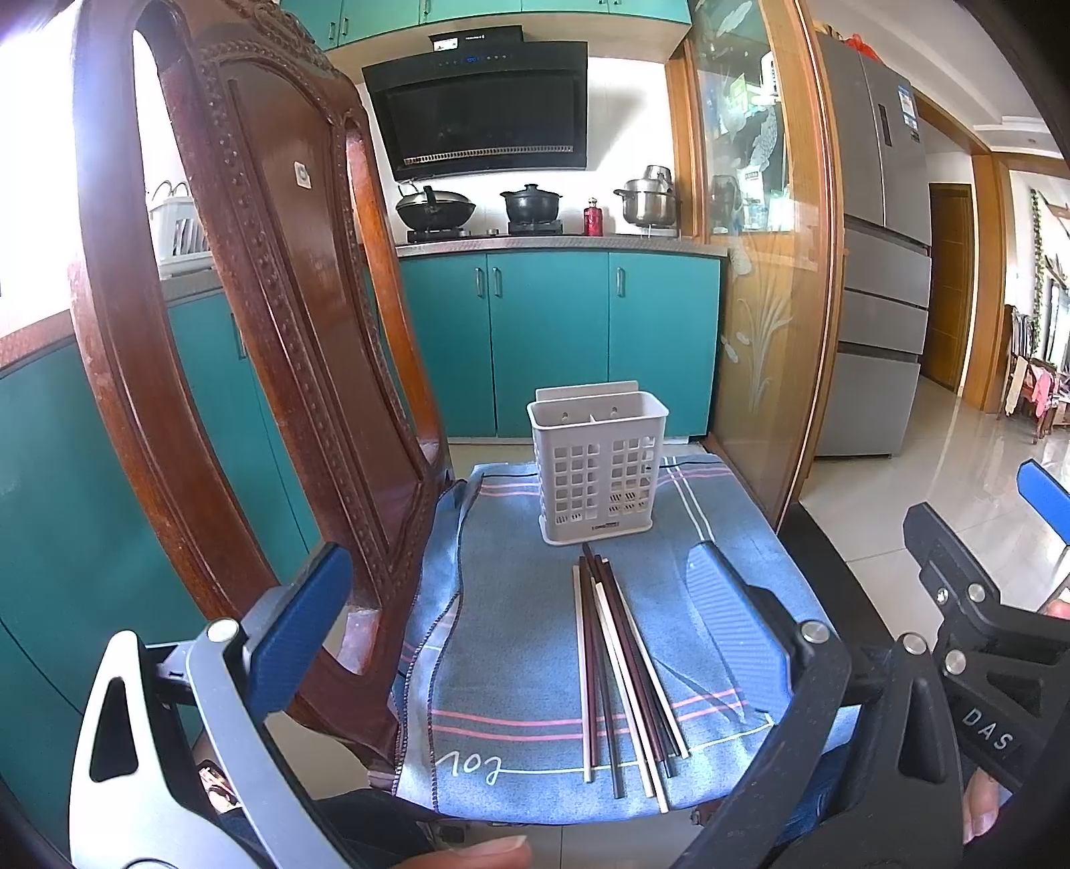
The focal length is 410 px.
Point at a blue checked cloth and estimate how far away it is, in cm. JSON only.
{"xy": [729, 529], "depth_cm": 43.4}
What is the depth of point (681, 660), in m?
0.29
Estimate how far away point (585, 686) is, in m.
0.29
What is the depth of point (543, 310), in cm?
137.2
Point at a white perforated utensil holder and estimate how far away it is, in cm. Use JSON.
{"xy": [596, 465], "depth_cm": 42.2}
